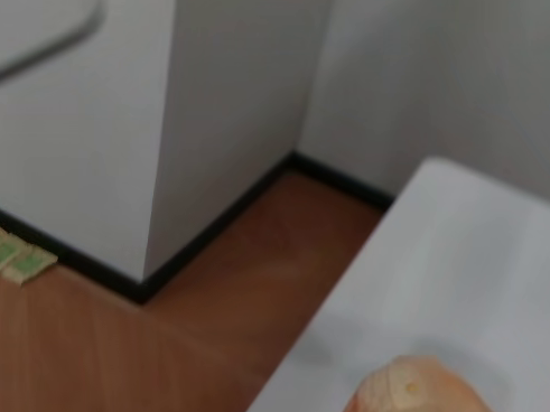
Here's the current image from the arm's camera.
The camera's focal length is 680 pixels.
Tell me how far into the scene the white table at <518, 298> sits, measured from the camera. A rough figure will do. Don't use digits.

fifty-six centimetres

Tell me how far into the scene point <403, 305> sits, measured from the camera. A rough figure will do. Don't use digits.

fifty-two centimetres

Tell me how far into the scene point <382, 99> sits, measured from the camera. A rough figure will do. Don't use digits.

one hundred fifty-four centimetres

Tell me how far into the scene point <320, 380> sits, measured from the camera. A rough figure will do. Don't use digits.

forty-five centimetres

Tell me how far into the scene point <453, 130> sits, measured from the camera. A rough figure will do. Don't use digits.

one hundred fifty-one centimetres

